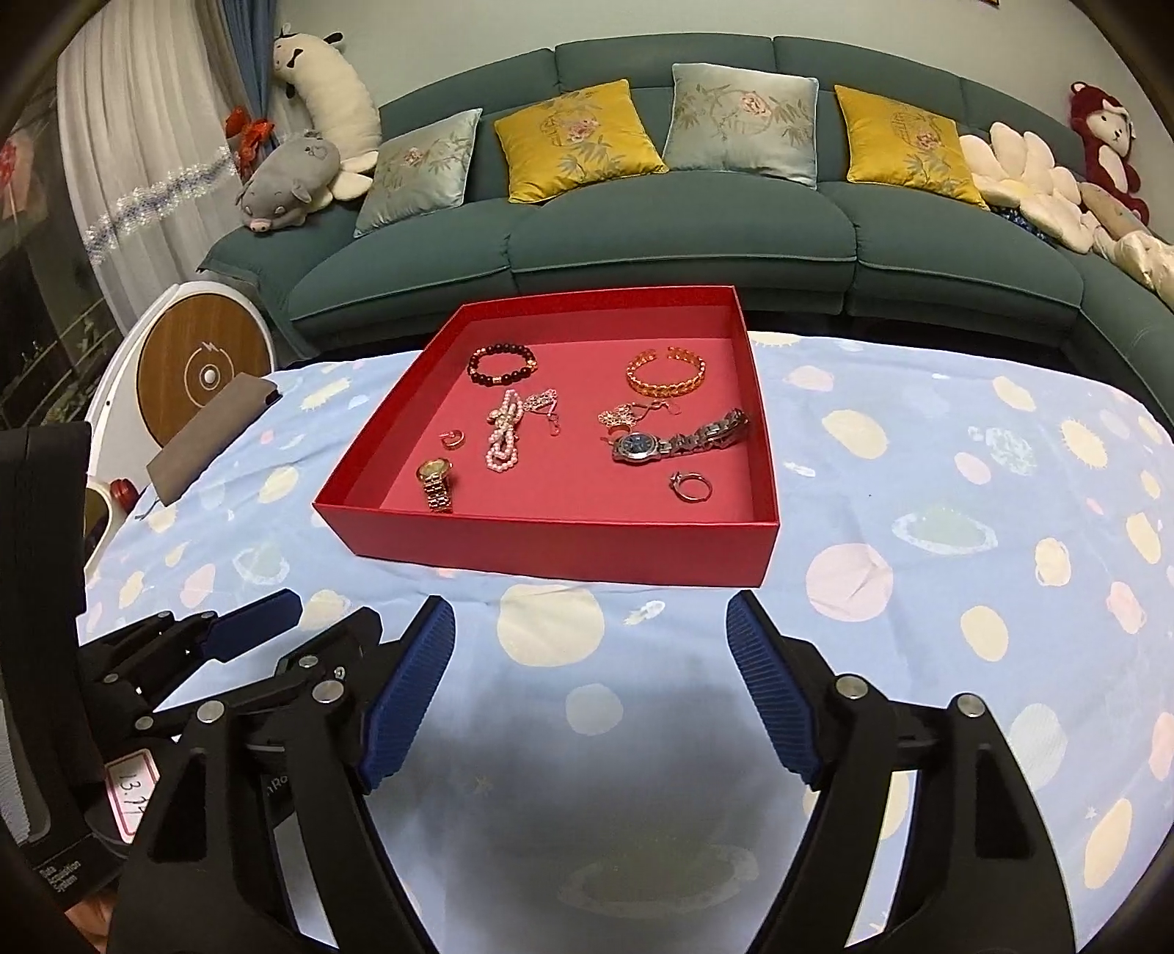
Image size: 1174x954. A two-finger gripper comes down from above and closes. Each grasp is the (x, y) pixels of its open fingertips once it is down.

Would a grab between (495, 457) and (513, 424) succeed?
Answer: No

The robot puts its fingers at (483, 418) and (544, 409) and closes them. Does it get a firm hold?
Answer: Yes

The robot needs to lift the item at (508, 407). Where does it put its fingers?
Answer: [[481, 432], [532, 425]]

